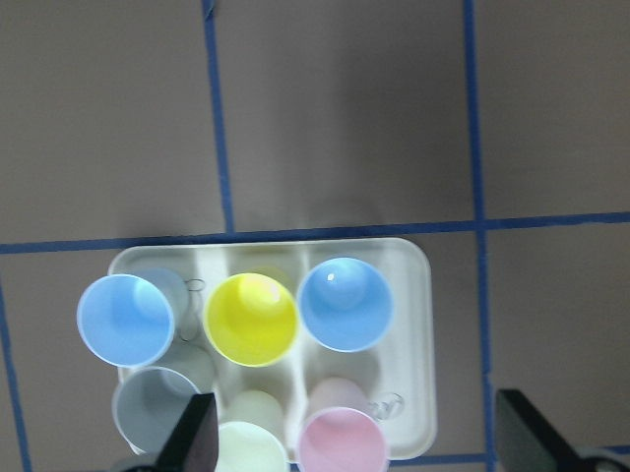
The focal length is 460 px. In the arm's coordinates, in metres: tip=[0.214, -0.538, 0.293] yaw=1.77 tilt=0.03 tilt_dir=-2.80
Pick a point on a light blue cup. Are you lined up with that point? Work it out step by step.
Light blue cup: pixel (345, 295)
Going straight down, the gripper lands at: (334, 275)
Offset right in the image ≈ 0.010 m
Offset up in the image ≈ -0.018 m
Image right, in the arm's axes = (cos(yaw), sin(yaw)) = (cos(1.77), sin(1.77)) = (-0.198, 0.980)
Image up, in the arm's axes = (-sin(yaw), cos(yaw)) = (-0.980, -0.198)
Move = offset right × image right + offset up × image up = 0.010 × (-0.198, 0.980) + (-0.018) × (-0.980, -0.198) = (0.016, 0.013) m
Goal = tip + move = (0.214, -0.538) + (0.016, 0.013) = (0.230, -0.525) m
Length of the move = √(0.016² + 0.013²) = 0.021 m
Lined up (within 0.02 m)? 0.021 ≥ 0.02, so no
